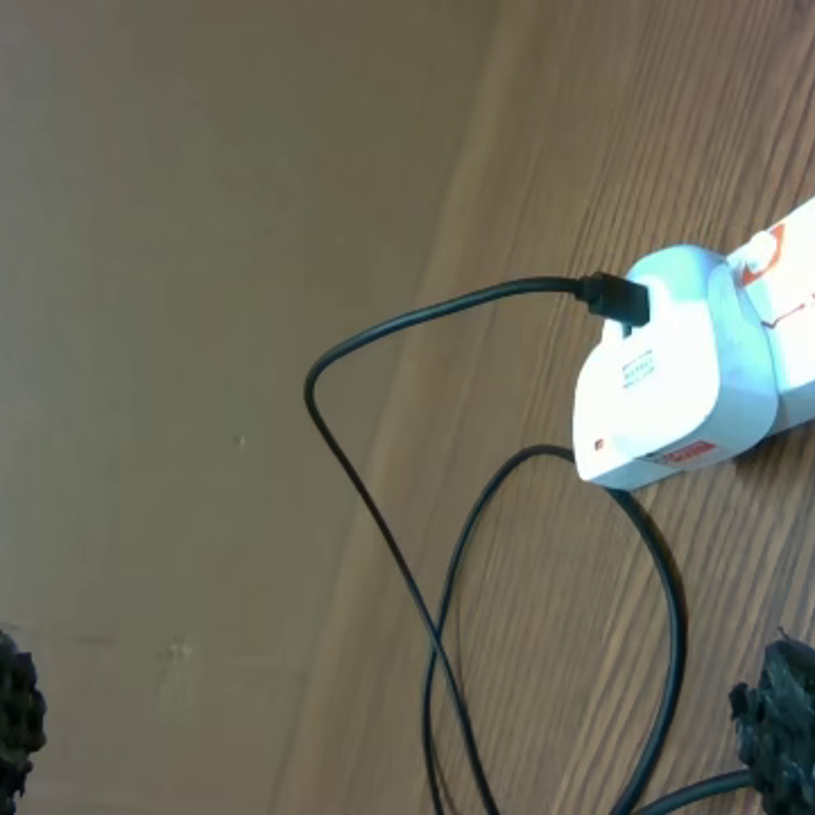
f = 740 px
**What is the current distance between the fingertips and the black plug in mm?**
~174 mm

